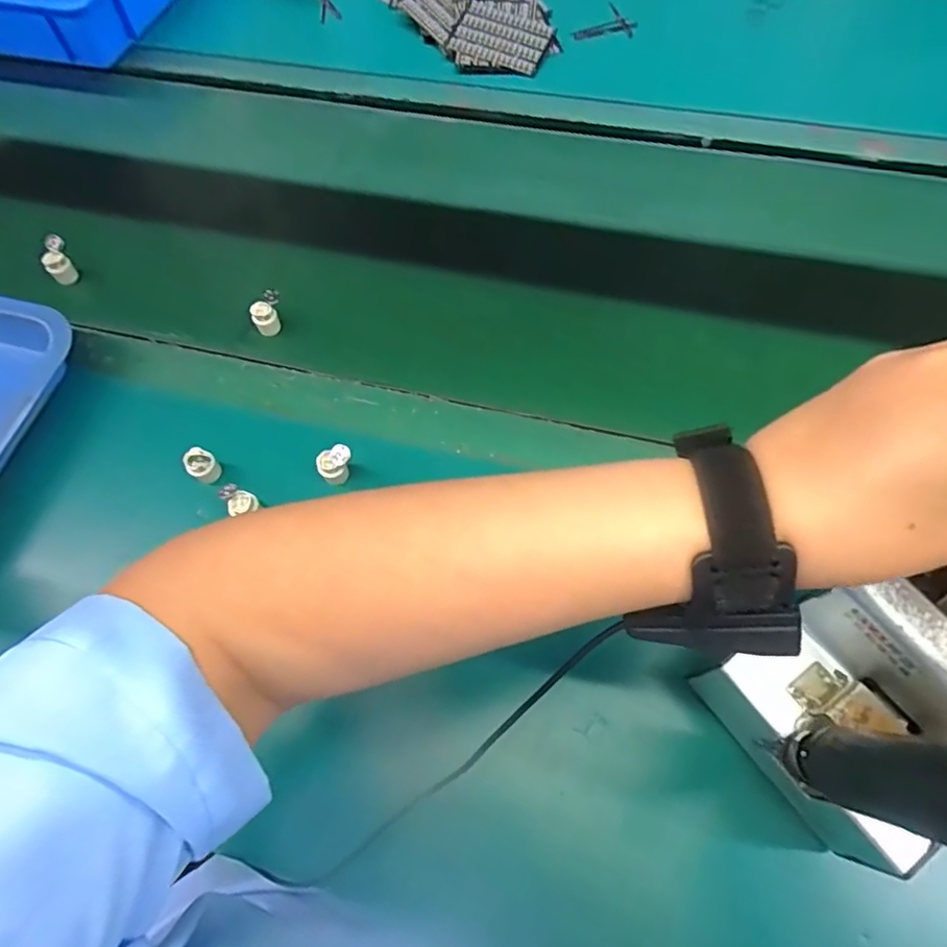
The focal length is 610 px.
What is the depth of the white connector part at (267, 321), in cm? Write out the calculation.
Edges: (265, 301), (265, 336)
Actual size: about 3.2 cm
Size in the image = 336 - 301 = 35 px
Depth = focal length * actual size / size in the image = 610 * 3.2 / 35 = 55.8 cm
